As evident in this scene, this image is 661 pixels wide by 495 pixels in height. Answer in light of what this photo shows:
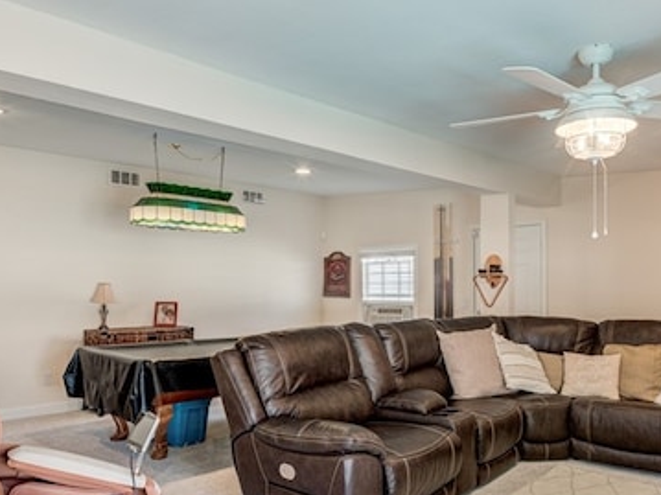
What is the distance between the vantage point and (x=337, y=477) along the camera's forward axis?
8.71 feet

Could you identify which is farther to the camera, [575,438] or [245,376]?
[575,438]

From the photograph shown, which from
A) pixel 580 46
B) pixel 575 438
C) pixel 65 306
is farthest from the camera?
pixel 65 306

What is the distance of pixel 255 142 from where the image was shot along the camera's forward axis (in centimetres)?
372

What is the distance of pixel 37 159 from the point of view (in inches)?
226

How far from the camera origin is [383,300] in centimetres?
807

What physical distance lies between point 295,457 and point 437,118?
2.63 meters

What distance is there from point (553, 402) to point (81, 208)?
481 centimetres

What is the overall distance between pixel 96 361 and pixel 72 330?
152 cm

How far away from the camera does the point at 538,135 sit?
4.82m

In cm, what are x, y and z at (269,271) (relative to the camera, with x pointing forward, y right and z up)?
(787, -83, -34)

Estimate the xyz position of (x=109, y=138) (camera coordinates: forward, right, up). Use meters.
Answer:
(5.18, -1.95, 0.94)

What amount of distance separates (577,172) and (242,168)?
3.70 meters

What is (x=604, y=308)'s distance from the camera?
6596mm

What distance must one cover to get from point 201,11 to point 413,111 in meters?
1.90

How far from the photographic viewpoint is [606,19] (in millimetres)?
2679

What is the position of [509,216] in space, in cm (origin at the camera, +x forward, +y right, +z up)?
(589, 177, 29)

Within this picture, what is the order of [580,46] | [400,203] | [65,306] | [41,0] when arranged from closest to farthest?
[41,0] < [580,46] < [65,306] < [400,203]

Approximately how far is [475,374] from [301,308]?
13.8ft

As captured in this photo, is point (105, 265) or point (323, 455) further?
point (105, 265)

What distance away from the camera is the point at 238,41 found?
2909 millimetres

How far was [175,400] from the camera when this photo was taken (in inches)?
163
